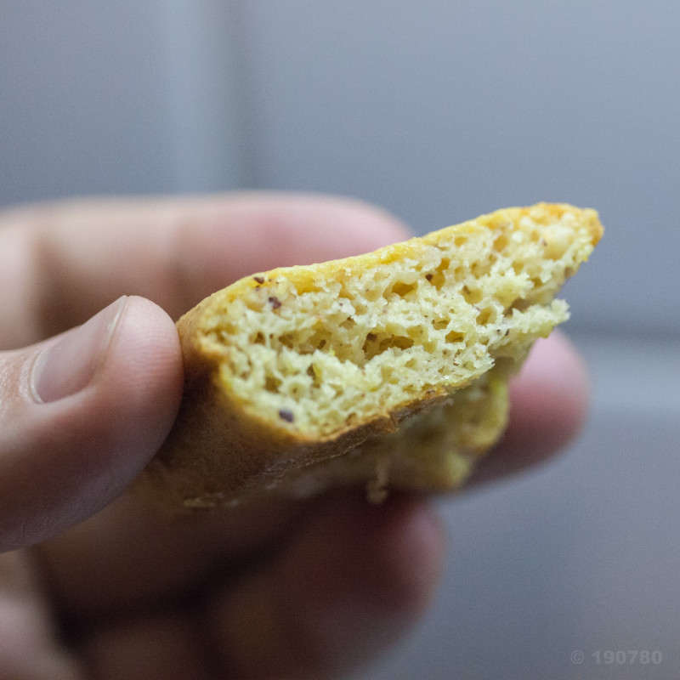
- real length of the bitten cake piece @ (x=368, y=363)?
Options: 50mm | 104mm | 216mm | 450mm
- 50mm
